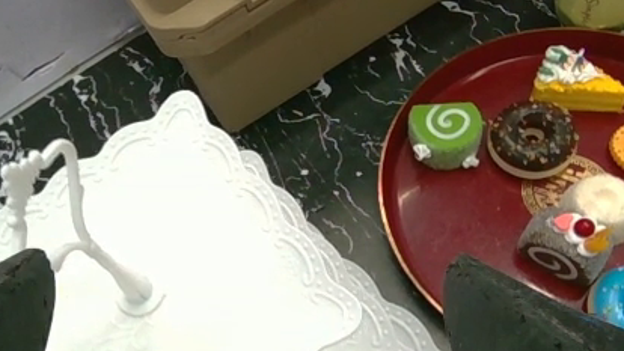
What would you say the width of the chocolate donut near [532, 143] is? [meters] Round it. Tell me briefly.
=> The chocolate donut near [532, 143] measures 0.07 m across.
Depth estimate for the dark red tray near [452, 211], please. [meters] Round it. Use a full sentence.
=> The estimated depth of the dark red tray near [452, 211] from the camera is 0.54 m.
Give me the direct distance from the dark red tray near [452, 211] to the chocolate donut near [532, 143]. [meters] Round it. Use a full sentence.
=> The 3D distance between the dark red tray near [452, 211] and the chocolate donut near [532, 143] comes to 0.08 m.
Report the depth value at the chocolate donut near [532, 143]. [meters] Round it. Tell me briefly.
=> The chocolate donut near [532, 143] sits 0.52 m from the camera.
